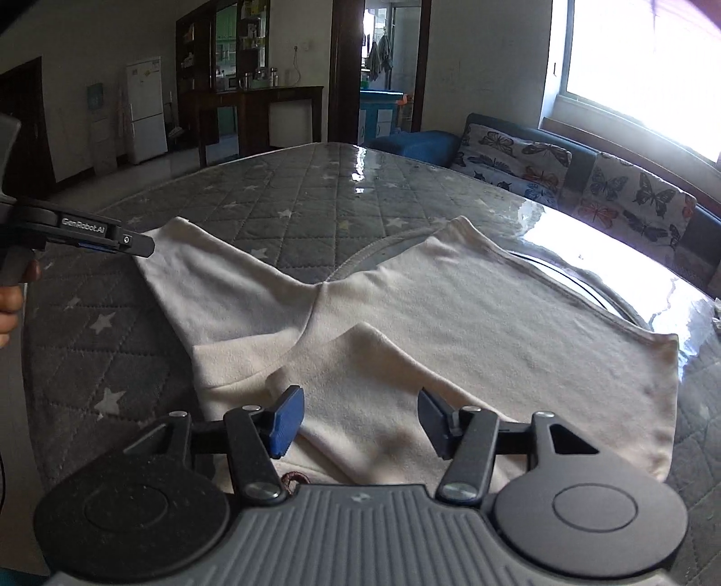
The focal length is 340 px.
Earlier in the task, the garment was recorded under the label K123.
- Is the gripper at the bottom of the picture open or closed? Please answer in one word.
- Open
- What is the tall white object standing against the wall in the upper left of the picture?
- A white refrigerator
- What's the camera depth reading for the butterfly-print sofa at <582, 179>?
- ~54.4 inches
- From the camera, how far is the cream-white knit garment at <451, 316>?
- ~9.9 inches
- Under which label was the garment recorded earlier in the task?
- The garment was recorded under the label K123.
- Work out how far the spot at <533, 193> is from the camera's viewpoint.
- ~54.5 inches
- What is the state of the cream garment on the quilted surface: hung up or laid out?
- The cream garment is laid out on the surface, with part of it folded over.
